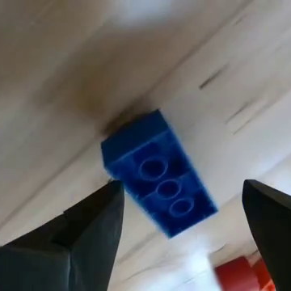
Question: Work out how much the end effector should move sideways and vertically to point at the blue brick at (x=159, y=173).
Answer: Left: 1.2 cm / up: 0.2 cm

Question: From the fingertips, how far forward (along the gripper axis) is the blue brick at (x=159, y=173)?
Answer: About 1.2 cm

